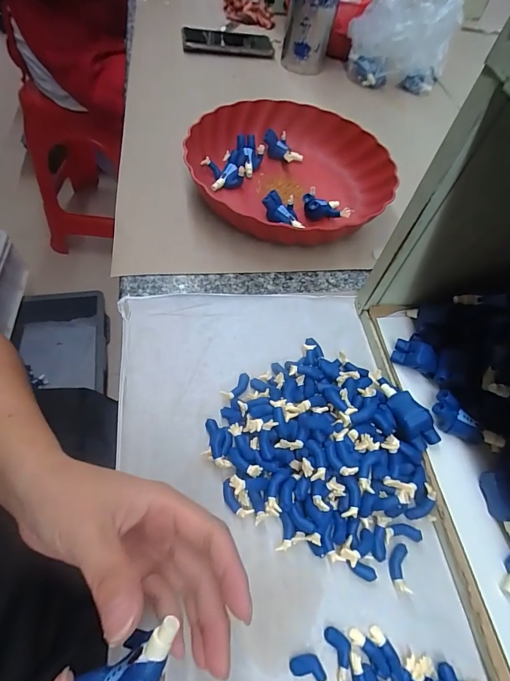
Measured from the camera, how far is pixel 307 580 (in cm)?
24.5

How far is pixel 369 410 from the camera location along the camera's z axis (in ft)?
0.907

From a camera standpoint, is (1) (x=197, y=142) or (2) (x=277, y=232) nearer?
(2) (x=277, y=232)

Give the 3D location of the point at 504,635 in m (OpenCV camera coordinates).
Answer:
(0.156, 0.184, 0.227)

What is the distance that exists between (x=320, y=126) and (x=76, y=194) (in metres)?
1.253

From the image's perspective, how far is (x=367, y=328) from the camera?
360 mm

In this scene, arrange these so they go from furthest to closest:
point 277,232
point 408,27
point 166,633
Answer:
point 408,27 → point 277,232 → point 166,633

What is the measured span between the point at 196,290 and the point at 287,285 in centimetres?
9.4

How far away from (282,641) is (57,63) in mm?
1139

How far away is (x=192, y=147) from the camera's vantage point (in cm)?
42.3

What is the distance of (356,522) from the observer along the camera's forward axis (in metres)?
0.261

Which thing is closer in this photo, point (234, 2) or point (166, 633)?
point (166, 633)

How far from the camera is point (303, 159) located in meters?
0.485

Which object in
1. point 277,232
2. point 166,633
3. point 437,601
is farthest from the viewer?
point 277,232

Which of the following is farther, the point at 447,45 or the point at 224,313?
the point at 447,45

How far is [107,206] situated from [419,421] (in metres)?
1.495

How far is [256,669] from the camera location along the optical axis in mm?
218

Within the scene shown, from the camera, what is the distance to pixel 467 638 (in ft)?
0.782

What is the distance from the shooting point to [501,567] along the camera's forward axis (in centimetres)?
24.7

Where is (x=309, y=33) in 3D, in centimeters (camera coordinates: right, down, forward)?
(8.8, -49.3, 58.2)

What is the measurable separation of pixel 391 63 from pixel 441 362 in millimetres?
577

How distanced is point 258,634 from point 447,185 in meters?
0.316

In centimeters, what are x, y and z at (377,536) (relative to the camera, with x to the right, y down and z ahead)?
(8.7, 14.0, 25.8)
